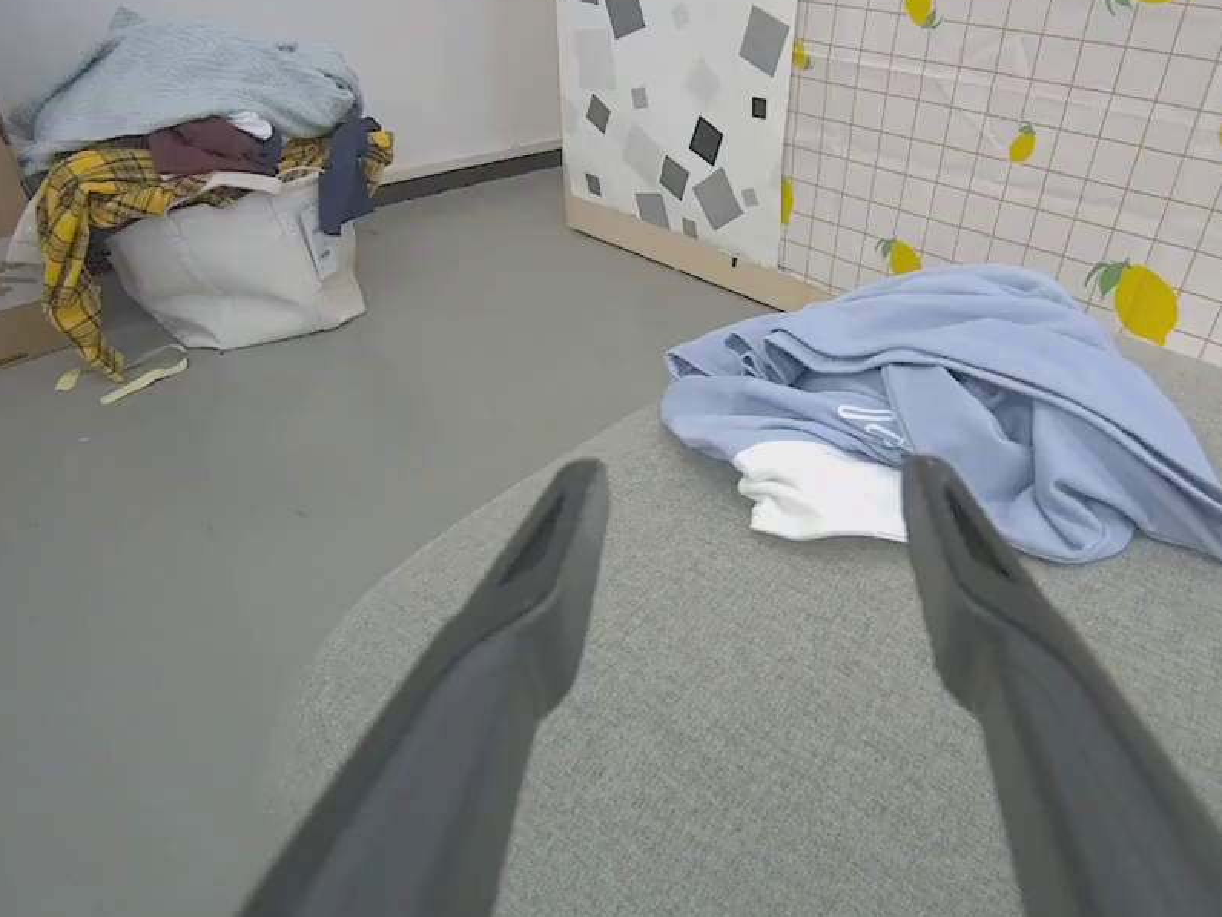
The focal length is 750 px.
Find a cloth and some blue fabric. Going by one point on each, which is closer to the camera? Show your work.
Cloth: at (166, 74), depth ≈ 96.2 cm
Blue fabric: at (951, 366), depth ≈ 32.4 cm
Depths: 32.4 < 96.2
Answer: blue fabric
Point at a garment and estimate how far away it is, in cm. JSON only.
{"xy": [200, 146], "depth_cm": 96.6}
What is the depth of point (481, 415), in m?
1.047
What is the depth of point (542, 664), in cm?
8.3
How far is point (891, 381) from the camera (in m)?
0.333
